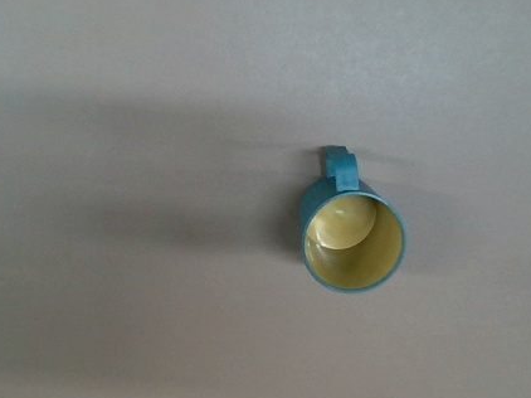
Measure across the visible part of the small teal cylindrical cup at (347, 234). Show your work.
Actual size ≈ 11.0 cm
Endpoints: (310, 185), (384, 282)
Size in pixels = sqrt((384 - 310)^2 + (282 - 185)^2) = 122 px
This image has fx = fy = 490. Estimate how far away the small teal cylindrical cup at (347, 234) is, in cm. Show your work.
Distance = focal length * actual size / size in pixels = 490 * 11.0 / 122 = 44.2 cm
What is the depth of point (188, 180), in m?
0.464
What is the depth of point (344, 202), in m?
0.456
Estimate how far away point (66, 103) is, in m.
0.446
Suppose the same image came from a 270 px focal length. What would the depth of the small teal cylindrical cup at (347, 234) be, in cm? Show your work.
Distance = focal length * actual size / size in pixels = 270 * 11.0 / 122 = 24.3 cm
